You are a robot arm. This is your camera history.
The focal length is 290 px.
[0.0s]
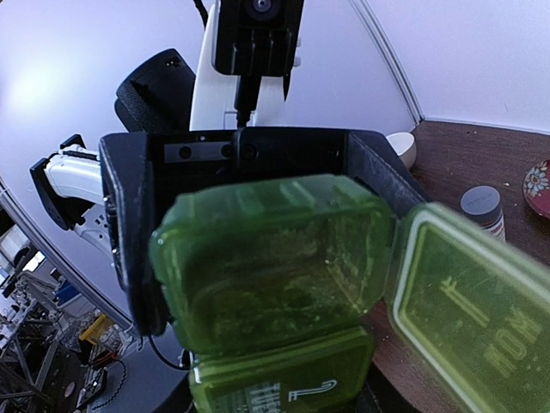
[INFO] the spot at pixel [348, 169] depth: 0.134m
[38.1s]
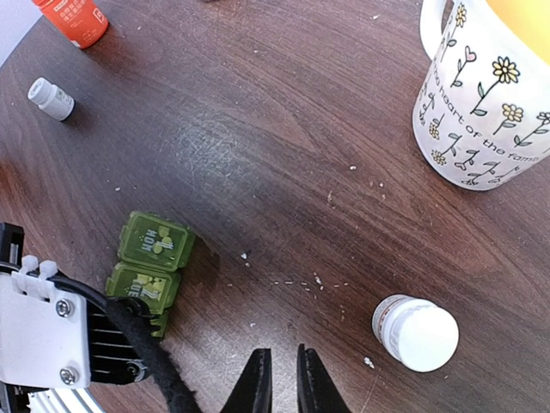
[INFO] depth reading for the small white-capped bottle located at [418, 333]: 0.104m
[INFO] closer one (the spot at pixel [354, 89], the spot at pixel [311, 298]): the spot at pixel [311, 298]
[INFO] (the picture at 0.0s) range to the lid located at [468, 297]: 0.038m
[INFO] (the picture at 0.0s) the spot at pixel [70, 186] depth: 0.296m
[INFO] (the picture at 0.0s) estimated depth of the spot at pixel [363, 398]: 0.067m
